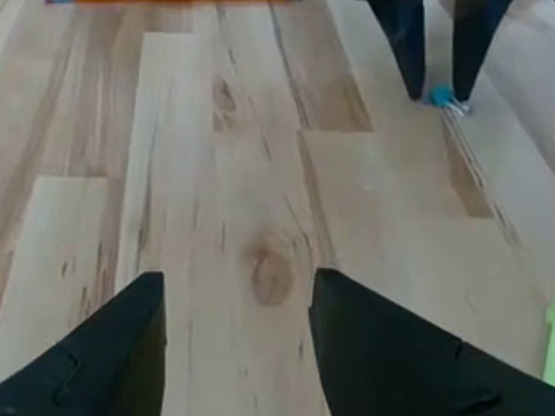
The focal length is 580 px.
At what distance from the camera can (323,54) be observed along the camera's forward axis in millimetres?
389

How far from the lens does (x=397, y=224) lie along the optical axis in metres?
0.29

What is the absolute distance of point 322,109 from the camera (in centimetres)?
34.5

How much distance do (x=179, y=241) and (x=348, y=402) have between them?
0.578 feet

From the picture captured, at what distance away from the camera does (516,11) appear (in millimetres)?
470

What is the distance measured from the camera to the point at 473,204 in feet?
0.99

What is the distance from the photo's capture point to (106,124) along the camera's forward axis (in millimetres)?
309

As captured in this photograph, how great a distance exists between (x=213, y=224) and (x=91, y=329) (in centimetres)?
19.3

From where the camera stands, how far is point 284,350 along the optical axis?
228 millimetres

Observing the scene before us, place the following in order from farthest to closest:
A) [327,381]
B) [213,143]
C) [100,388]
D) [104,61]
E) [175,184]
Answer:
[104,61] → [213,143] → [175,184] → [327,381] → [100,388]

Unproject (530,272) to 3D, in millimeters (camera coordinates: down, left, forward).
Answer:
(29, -111, 276)

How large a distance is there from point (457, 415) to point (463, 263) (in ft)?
0.72

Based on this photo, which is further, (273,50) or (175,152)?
(273,50)

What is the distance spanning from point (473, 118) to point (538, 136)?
36 mm

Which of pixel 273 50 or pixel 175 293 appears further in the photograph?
pixel 273 50

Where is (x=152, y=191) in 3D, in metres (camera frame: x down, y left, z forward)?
(-0.008, 0.061, 0.277)

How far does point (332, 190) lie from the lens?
0.30 m

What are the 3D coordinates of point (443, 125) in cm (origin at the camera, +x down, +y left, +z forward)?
(-4.7, -9.4, 34.8)

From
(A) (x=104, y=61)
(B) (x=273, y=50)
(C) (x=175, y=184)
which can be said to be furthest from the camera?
(B) (x=273, y=50)

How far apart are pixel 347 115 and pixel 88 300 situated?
0.614 feet

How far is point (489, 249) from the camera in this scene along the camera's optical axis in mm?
282

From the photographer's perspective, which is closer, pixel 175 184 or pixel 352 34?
pixel 175 184

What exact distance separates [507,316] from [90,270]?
0.577 ft
